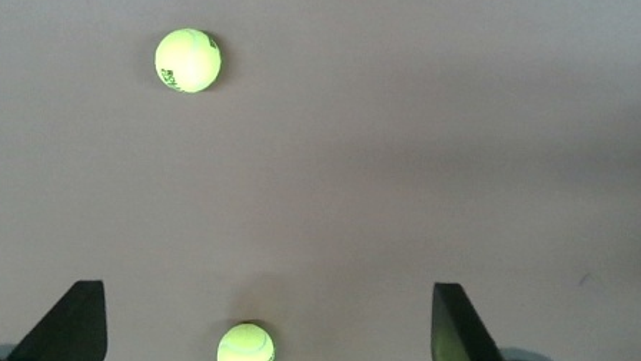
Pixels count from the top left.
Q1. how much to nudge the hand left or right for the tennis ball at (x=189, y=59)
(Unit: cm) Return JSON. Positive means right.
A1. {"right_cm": -10.7}

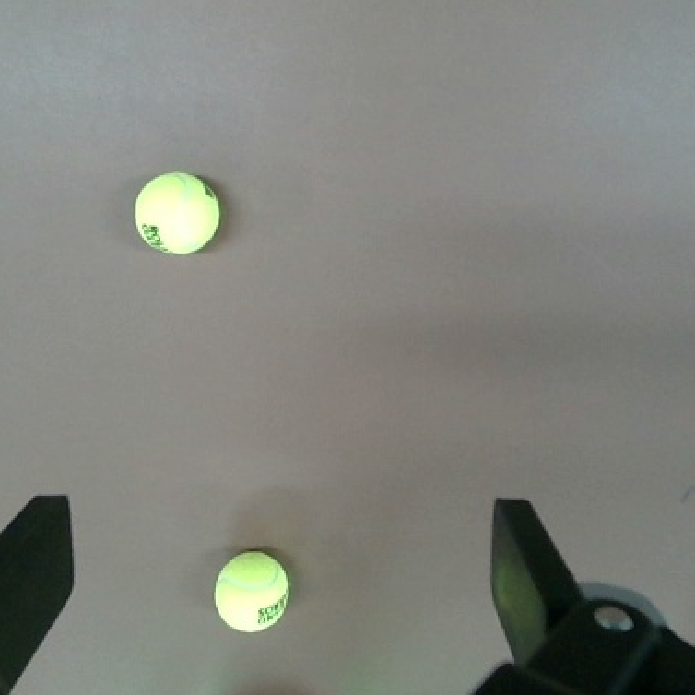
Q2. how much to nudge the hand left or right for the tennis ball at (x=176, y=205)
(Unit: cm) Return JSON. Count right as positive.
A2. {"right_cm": -11.0}

